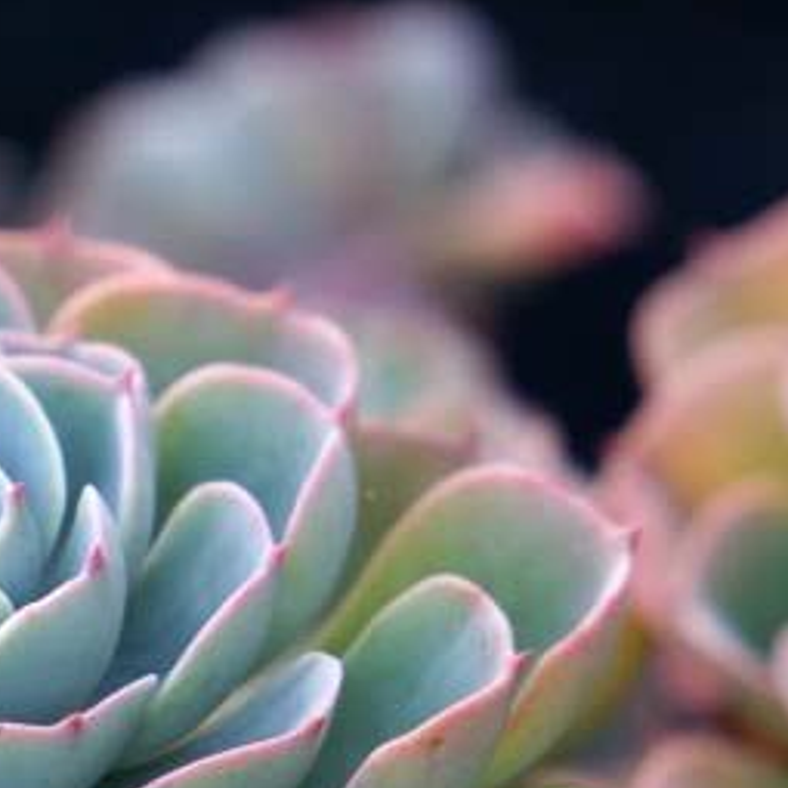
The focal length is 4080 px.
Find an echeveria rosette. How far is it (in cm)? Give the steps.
Pixel: (344, 159)
Edges: (60, 146), (635, 177)
Span in pixels = √((635 - 60)² + (177 - 146)²) = 576 px
True span ≈ 8.2 cm
Depth = focal length × true span / span in pixels = 4080 × 8.2 / 576 = 58.1 cm
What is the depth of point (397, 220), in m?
0.582
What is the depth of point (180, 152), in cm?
56.7
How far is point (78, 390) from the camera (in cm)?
34.6
